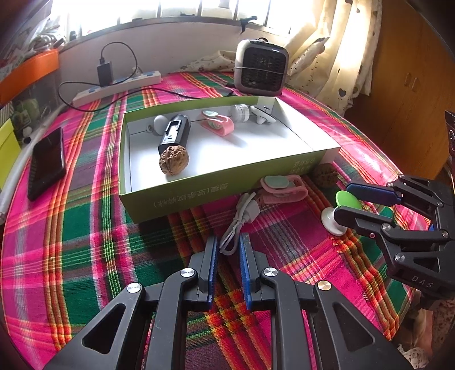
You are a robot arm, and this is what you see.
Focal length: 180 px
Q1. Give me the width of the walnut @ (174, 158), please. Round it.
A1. Close to 0.03 meters.

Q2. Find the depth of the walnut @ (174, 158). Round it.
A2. Its depth is about 0.15 meters.

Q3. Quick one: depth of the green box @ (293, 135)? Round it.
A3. About 0.24 meters.

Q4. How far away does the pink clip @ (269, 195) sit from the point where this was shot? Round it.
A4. I'd estimate 0.15 meters.

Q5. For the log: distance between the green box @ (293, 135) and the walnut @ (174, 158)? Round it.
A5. approx 0.18 meters

